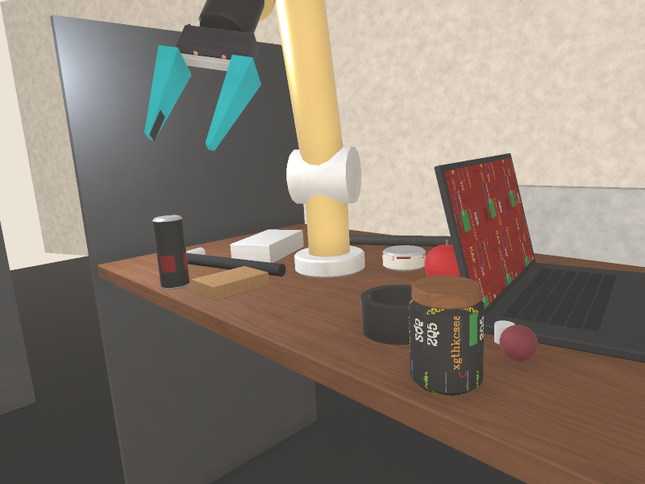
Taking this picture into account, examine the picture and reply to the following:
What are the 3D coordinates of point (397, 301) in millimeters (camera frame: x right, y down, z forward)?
(107, 84, 658)

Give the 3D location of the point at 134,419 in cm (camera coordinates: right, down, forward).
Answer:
(-49.0, 46.2, 121.0)

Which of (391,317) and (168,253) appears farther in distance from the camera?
(168,253)

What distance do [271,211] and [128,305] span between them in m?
0.496

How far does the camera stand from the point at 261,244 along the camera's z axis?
102.5 cm

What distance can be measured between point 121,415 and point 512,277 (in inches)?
39.52

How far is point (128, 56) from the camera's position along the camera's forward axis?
3.608 feet

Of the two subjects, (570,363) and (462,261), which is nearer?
(570,363)

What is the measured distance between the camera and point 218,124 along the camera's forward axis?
48.3 centimetres

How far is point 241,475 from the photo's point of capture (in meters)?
1.422

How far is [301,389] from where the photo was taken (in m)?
1.613

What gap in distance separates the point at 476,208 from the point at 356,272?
304 millimetres

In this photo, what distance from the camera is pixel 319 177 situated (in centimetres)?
86.4

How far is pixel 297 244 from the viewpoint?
1.139 meters

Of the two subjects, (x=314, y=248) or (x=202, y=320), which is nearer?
(x=202, y=320)

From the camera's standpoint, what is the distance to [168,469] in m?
1.295

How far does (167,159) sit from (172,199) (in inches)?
4.10
